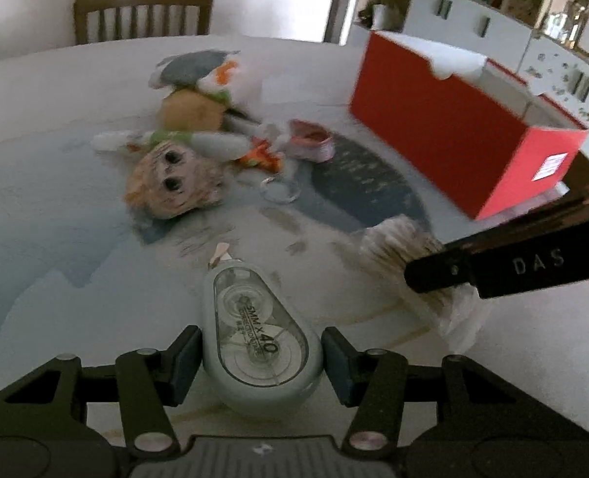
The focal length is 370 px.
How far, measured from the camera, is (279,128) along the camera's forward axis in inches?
14.08

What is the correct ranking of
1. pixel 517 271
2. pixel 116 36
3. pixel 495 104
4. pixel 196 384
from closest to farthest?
pixel 517 271, pixel 196 384, pixel 495 104, pixel 116 36

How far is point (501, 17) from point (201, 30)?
1771 mm

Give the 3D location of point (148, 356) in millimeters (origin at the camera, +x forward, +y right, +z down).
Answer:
(99, -43, 35)

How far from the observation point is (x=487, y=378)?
80 mm

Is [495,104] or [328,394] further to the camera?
[495,104]

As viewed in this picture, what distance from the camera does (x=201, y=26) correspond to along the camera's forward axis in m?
1.009

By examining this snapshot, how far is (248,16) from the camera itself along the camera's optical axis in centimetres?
114.5

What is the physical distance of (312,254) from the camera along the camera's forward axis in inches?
9.57

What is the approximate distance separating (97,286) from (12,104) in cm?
31.2

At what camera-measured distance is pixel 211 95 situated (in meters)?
0.274

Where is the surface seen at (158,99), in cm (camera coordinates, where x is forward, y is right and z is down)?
(36.1, -14.6, -15.4)

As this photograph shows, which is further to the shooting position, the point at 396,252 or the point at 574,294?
the point at 574,294

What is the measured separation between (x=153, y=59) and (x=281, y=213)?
348mm

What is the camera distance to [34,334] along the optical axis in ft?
0.514

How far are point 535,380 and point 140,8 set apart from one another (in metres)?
1.302

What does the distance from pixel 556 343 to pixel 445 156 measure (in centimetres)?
19.8

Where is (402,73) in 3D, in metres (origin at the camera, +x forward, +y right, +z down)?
(0.336, 0.113, -0.169)

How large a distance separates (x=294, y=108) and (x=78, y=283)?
30.4 cm

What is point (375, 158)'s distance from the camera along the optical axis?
355mm

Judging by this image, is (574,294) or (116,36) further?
(116,36)

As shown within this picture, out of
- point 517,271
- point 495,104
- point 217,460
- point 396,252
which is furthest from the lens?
point 495,104

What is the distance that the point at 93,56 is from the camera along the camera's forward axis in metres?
0.433
